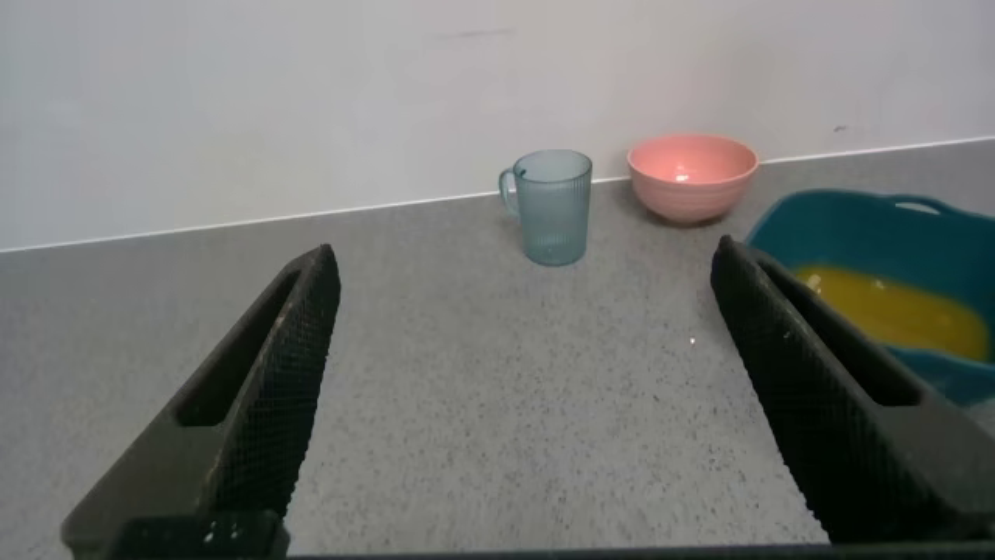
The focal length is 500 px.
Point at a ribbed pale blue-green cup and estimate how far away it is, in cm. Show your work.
Pixel: (548, 204)
Endpoints: (545, 151), (545, 265)
Size in the image = 265 - 151 = 114 px
Actual size ≈ 13.0 cm
Distance = focal length * actual size / size in the image = 500 * 13.0 / 114 = 57.0 cm
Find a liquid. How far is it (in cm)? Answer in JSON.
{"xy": [904, 316], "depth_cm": 44.5}
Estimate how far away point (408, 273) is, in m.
0.60
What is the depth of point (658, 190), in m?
0.57
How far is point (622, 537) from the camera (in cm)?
32.4
